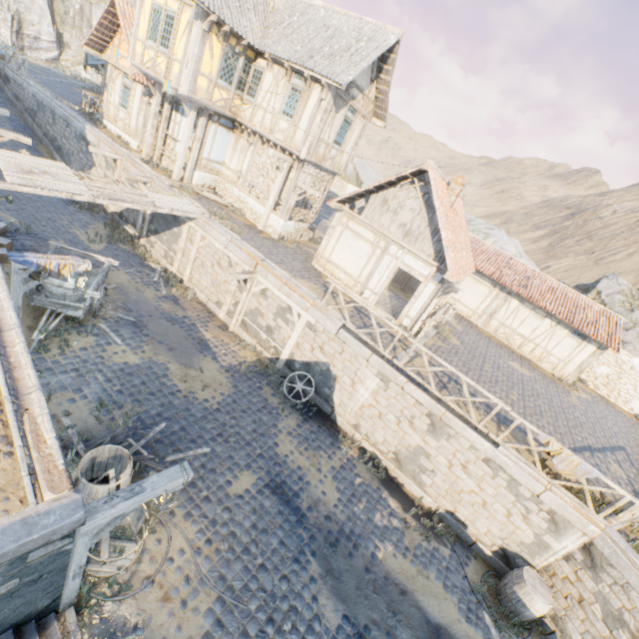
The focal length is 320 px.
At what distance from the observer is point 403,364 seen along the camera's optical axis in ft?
36.7

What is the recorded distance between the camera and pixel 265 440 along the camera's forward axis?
1002cm

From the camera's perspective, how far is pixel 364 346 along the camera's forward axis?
1096 cm

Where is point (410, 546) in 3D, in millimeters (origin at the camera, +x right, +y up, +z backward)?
(2658, -6609, -9297)

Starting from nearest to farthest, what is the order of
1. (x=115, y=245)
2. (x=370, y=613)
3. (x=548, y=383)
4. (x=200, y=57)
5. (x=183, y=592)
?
(x=183, y=592) < (x=370, y=613) < (x=200, y=57) < (x=115, y=245) < (x=548, y=383)

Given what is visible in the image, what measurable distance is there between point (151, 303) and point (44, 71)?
1054 inches

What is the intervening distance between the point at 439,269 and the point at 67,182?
13.3 m

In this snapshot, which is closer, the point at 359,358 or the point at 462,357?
the point at 359,358

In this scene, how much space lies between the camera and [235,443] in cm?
946

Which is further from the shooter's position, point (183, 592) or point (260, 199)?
point (260, 199)

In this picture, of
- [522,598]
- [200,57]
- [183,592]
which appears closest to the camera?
[183,592]

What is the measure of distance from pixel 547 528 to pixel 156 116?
75.5ft

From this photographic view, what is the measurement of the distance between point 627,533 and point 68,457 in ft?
47.6

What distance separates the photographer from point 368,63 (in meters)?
12.9

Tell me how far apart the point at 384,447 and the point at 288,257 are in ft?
30.1

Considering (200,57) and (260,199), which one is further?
(260,199)

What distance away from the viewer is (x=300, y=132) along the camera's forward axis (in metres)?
14.3

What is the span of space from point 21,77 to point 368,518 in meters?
30.7

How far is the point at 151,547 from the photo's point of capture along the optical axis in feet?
21.6

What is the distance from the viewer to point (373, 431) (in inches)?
450

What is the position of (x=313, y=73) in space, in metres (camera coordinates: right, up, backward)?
(-0.27, 10.13, -13.16)

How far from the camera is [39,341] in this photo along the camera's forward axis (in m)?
9.26

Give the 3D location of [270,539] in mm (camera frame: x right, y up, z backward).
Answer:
(-1197, -5332, -7738)
